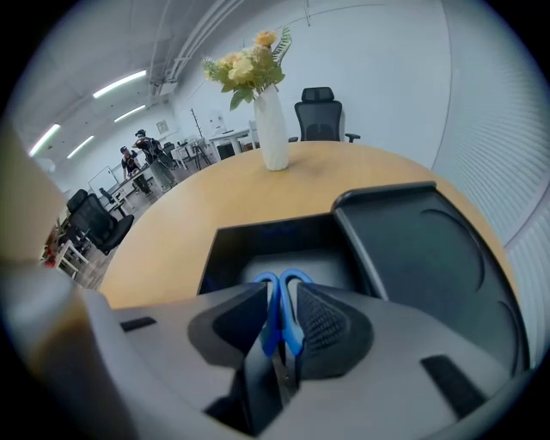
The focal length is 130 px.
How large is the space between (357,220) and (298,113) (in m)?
1.644

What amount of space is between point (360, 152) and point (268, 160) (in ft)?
1.080

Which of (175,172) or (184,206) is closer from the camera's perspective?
(184,206)

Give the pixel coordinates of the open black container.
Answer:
(225, 252)

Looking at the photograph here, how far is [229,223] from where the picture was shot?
8.49 inches

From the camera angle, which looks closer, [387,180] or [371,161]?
[387,180]

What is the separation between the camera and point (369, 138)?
1.136 metres

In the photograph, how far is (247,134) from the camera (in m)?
1.639

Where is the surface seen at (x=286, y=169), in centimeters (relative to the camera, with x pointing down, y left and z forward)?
(-13.3, -2.1, 33.5)

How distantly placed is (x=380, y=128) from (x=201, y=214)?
1.693 metres

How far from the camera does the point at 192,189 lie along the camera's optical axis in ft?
1.183

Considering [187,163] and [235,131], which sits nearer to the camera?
[235,131]

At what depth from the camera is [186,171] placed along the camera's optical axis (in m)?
3.391

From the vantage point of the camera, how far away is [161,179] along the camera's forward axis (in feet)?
8.109

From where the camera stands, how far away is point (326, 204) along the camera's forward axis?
213 mm

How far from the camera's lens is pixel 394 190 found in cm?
9.2

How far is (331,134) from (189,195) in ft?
5.146

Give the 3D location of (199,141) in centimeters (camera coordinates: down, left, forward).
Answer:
(-214.2, 216.0, 292.7)
